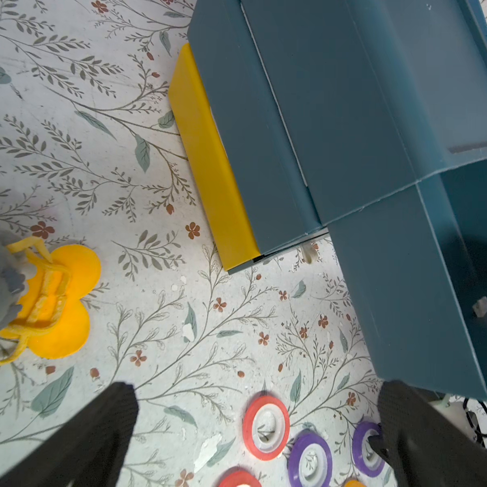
Q1. Is the gripper to the left of the yellow strip at pixel x=214, y=178 in the image? Answer yes or no.
A1. no

Q2. Compute the distance along the gripper's forward axis from the finger tips to the yellow strip at pixel x=214, y=178. Report lengths in cm.
A2. Close to 19 centimeters.

Q3. on the wrist cam picture how far up or down is the yellow strip at pixel x=214, y=178 from where the fingers aim
Report lengths in cm.
A3. 2 centimeters up in the tool frame.

